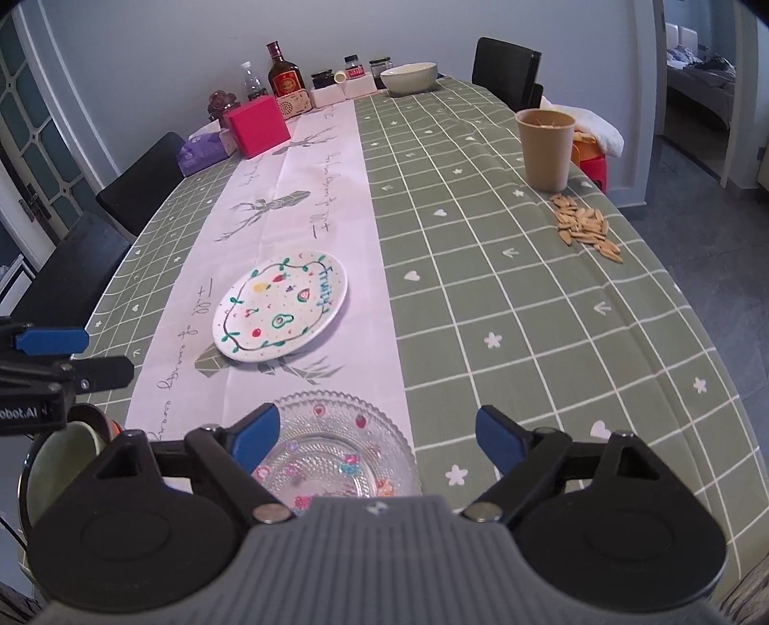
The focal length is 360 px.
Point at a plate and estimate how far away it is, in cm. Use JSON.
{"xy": [279, 306], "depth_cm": 34.4}
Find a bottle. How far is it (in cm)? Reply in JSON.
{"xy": [284, 77], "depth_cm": 85.5}
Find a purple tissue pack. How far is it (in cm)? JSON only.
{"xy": [204, 150], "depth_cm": 77.9}
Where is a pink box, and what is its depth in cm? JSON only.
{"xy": [257, 124], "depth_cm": 69.7}
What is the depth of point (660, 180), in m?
1.495
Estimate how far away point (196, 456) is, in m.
0.078
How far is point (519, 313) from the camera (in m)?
0.275
